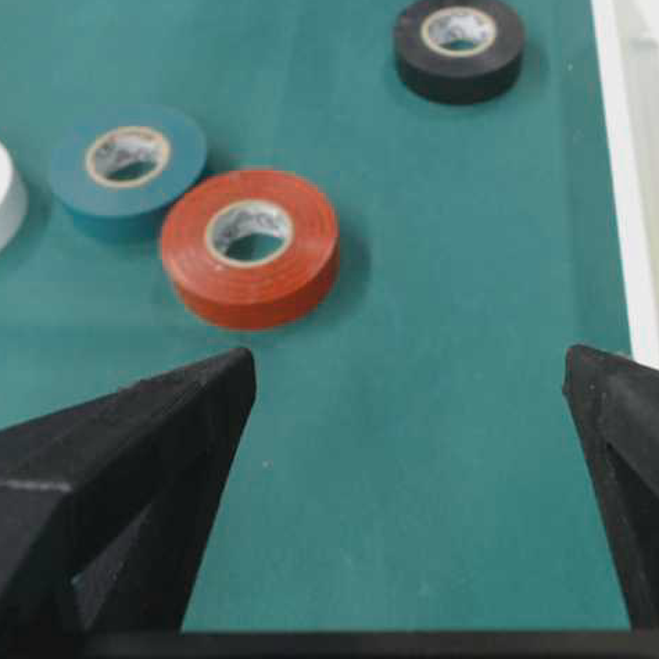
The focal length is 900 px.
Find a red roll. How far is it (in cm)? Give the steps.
Position in the image: (267, 292)
Endpoints: (161, 249), (337, 249)
Apparent size = 337 - 161 = 176 px
Real size ~ 7.2 cm
Distance from the camera = focal length * real size / apparent size = 900 * 7.2 / 176 = 36.8 cm
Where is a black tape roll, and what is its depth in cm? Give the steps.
Position in the image: (458, 40)
Endpoints: (396, 48), (522, 48)
Apparent size = 522 - 396 = 126 px
Real size ~ 6.1 cm
Distance from the camera = focal length * real size / apparent size = 900 * 6.1 / 126 = 43.6 cm
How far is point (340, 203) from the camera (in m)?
0.404
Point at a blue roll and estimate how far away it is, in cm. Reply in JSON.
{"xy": [128, 160], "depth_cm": 41.7}
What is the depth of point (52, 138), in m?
0.427
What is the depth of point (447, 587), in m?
0.307
